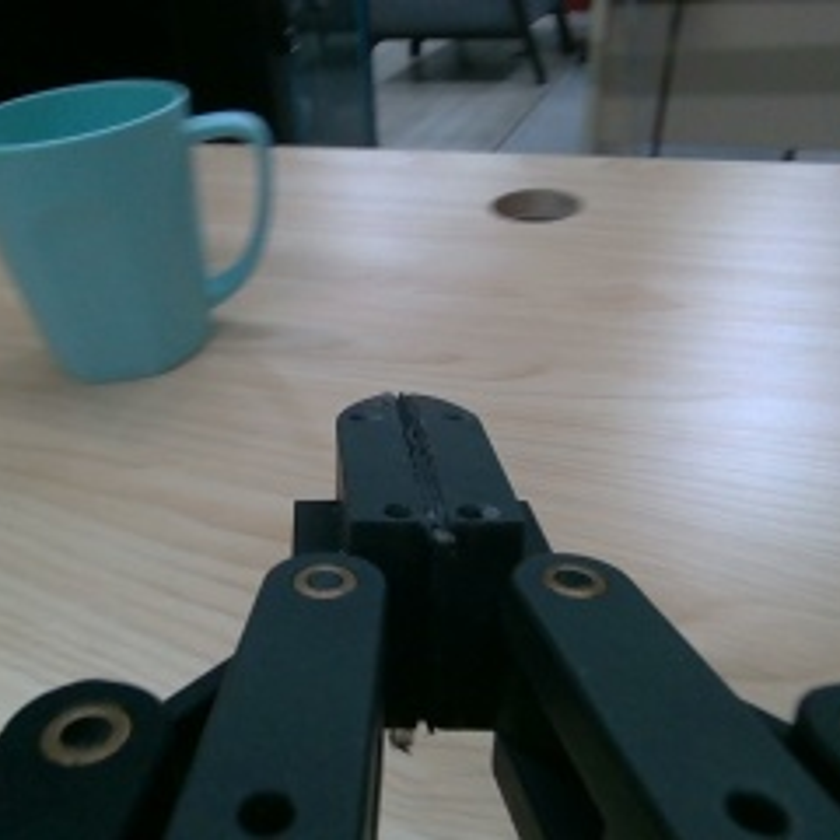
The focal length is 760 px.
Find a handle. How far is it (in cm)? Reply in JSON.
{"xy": [232, 124], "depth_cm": 28.8}
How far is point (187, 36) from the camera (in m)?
1.441
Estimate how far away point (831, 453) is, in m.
0.240
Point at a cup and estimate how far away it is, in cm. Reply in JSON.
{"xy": [71, 155], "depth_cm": 24.1}
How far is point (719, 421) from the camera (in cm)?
25.8
